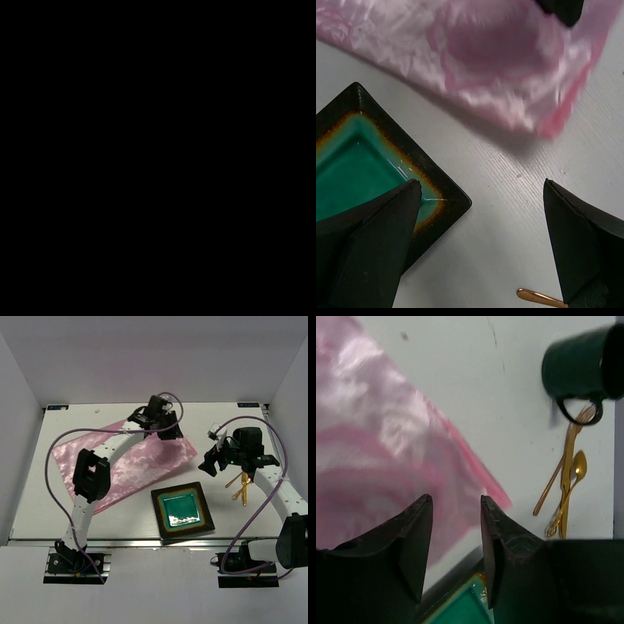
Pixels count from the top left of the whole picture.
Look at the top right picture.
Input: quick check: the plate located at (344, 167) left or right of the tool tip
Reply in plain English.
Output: To grasp the plate located at (344, 167), the jaws have to slide left.
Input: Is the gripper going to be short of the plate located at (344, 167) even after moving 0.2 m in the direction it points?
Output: No.
